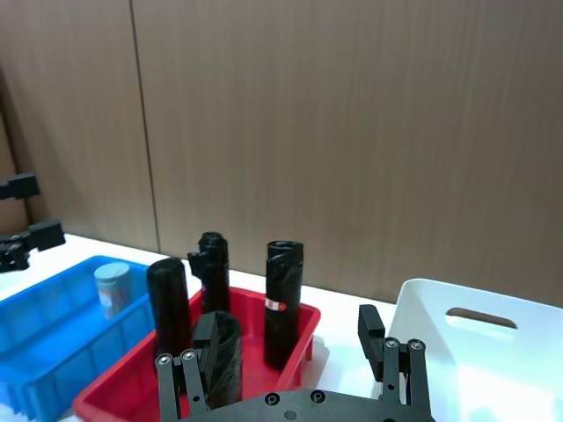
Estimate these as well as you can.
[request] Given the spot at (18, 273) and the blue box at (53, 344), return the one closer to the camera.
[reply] The blue box at (53, 344), it seems.
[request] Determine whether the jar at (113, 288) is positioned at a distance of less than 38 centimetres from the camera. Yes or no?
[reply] no
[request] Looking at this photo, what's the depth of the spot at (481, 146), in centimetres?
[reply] It's 47.5 centimetres away.
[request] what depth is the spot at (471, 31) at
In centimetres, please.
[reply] Depth: 43.8 centimetres.
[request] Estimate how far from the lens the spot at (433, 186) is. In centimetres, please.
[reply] It's roughly 51.6 centimetres from the lens.
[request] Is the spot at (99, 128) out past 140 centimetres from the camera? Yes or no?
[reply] no
